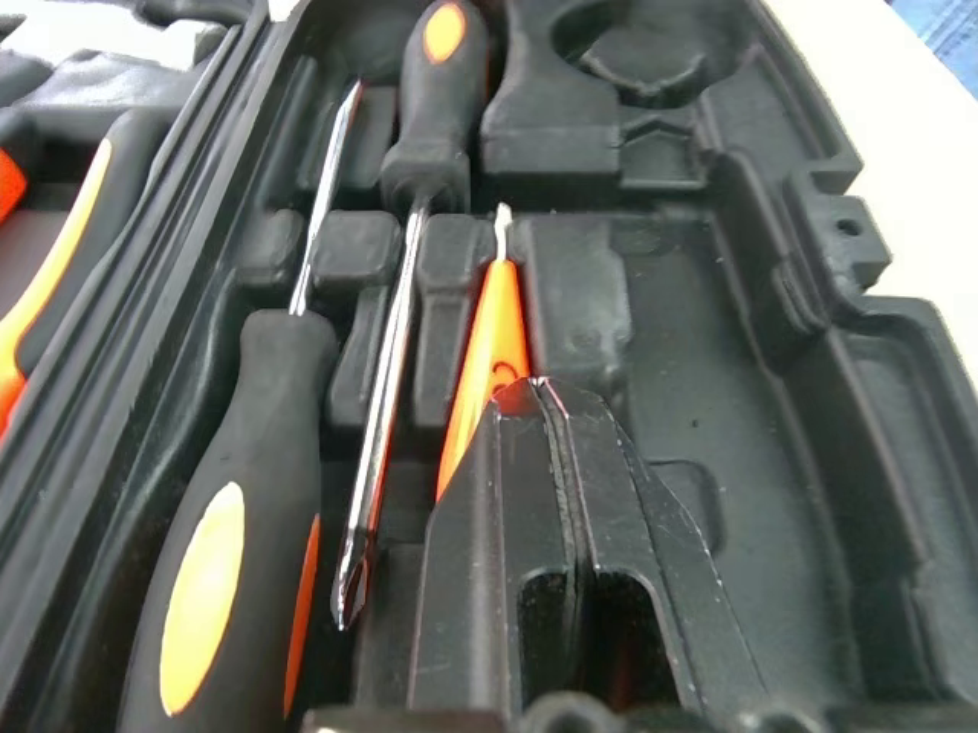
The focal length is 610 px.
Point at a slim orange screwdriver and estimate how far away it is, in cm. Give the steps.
Location: (497, 359)
Edges: (466, 350), (528, 364)
Apparent span = √((528 - 466)² + (364 - 350)²) = 64 px
Real span ≈ 1.2 cm
Distance from the camera = focal length · real span / apparent span = 610 · 1.2 / 64 = 11.4 cm
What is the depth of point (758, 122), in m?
0.15
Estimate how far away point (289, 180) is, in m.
0.14
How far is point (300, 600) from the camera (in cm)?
8.9
